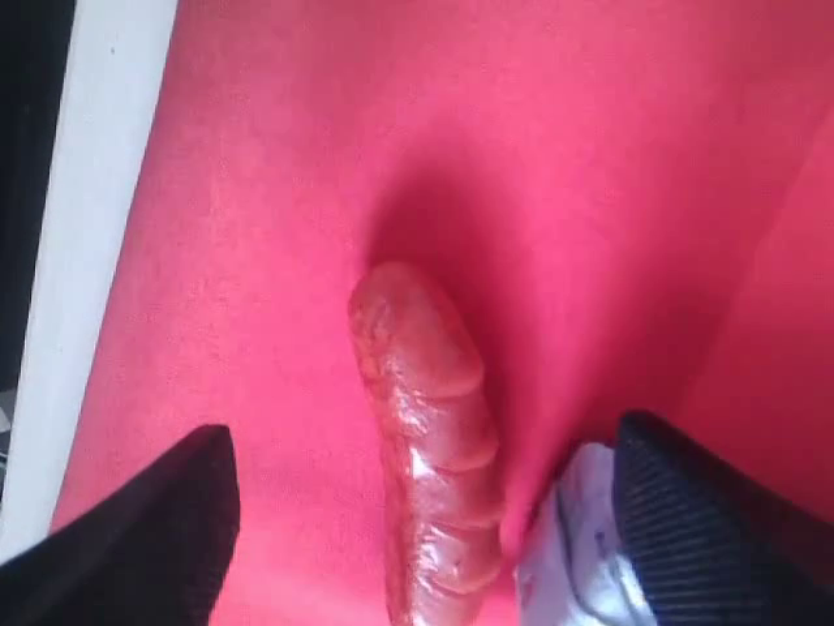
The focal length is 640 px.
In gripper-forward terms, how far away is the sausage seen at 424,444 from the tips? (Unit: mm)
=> Roughly 17 mm ahead of the tips.
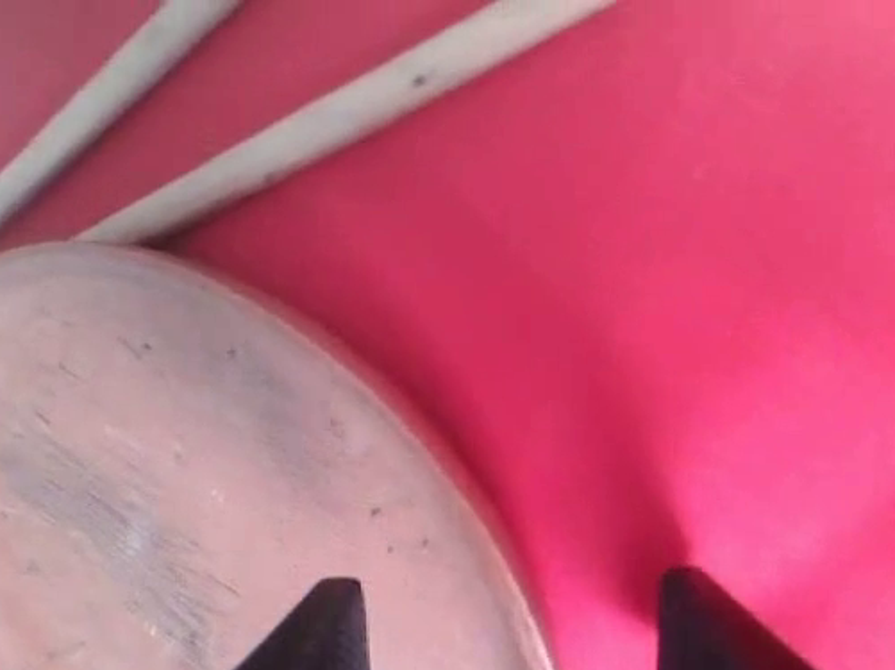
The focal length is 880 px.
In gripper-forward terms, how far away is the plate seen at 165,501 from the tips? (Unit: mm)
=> Roughly 46 mm ahead of the tips.
